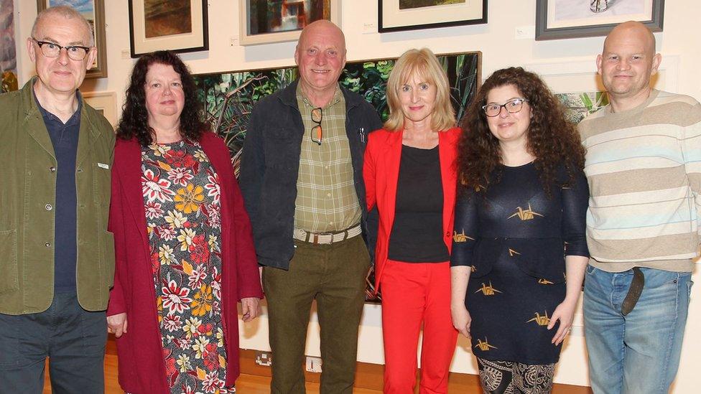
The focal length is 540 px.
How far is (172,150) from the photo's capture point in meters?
2.14

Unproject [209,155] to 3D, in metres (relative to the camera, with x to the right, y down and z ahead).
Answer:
(-0.58, -0.17, 2.22)

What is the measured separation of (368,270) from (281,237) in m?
0.46

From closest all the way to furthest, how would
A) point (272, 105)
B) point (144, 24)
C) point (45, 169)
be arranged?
point (45, 169) < point (272, 105) < point (144, 24)

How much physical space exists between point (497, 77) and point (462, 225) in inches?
22.4

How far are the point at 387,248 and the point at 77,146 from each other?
1214mm

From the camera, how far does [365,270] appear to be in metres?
2.52

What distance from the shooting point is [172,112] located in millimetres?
2145

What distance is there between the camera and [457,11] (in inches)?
116

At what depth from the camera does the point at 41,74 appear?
1.82m

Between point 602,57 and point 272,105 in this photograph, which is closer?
point 602,57

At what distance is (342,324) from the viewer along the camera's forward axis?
2.50m

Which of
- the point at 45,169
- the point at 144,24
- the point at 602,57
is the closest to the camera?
the point at 45,169

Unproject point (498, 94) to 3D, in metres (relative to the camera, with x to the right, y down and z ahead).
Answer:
(0.54, -0.38, 1.97)

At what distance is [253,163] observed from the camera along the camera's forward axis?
251 centimetres

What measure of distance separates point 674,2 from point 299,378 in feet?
8.54

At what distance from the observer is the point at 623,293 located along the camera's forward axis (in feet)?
6.51

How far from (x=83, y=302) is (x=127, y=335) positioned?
309 mm

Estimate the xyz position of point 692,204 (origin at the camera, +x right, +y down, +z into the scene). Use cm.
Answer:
(126, 3, 198)

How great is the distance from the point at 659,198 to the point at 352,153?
4.11 feet

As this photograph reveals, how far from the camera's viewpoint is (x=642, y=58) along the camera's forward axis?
2016 mm

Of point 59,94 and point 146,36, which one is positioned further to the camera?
point 146,36

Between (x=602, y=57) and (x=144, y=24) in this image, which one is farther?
(x=144, y=24)
